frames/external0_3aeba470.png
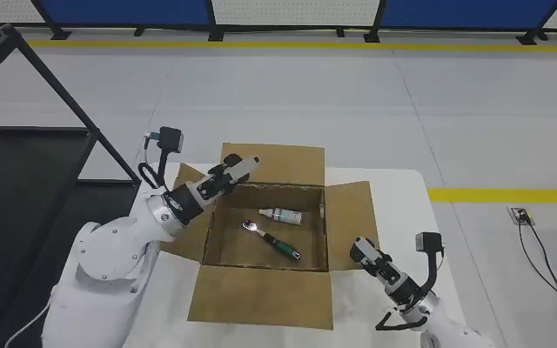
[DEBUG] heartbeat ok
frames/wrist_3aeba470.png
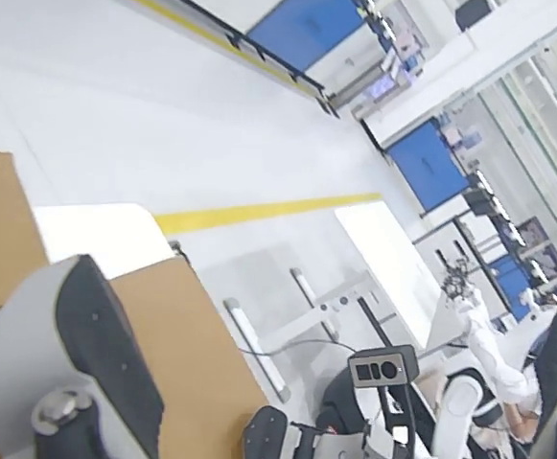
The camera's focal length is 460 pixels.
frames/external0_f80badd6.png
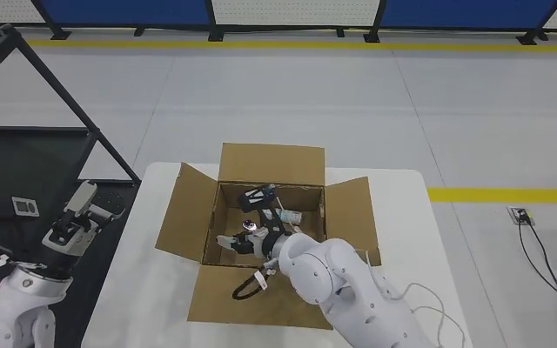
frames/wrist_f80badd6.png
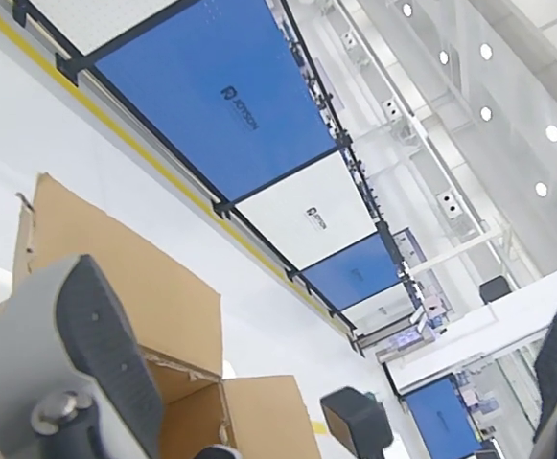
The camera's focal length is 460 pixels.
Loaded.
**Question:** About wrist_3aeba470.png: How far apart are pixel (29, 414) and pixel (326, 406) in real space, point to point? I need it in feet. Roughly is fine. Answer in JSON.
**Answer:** {"answer_ft": 7}

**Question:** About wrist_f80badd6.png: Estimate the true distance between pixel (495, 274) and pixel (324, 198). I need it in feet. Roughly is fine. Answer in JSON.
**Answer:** {"answer_ft": 15}

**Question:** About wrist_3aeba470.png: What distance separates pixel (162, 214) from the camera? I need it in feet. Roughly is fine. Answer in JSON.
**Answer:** {"answer_ft": 7}

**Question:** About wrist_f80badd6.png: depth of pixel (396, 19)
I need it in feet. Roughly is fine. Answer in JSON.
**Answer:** {"answer_ft": 28}

